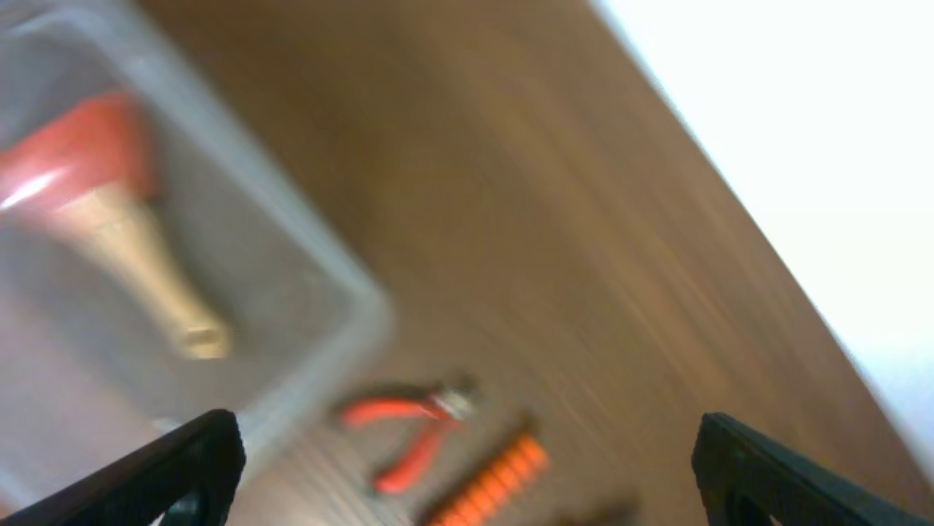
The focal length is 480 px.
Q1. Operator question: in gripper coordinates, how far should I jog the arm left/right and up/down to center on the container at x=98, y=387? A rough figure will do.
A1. left: 243 mm / down: 135 mm

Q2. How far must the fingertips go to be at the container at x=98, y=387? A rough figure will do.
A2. 328 mm

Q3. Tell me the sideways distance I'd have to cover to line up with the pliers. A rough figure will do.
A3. left: 14 mm

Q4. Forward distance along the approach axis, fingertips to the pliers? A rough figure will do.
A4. 210 mm

